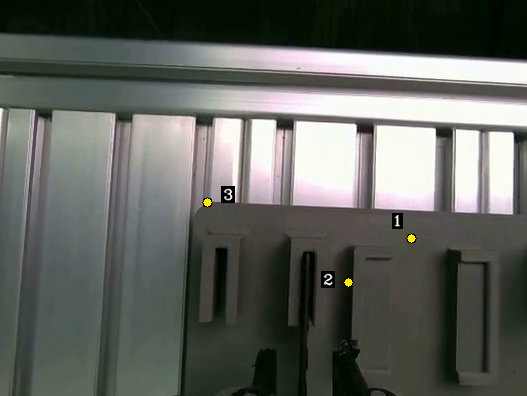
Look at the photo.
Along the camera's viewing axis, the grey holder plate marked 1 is 18.2 cm out.
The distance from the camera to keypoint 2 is 18.1 cm.
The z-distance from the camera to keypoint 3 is 19.2 cm.
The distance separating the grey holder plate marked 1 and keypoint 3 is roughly 9.8 cm.
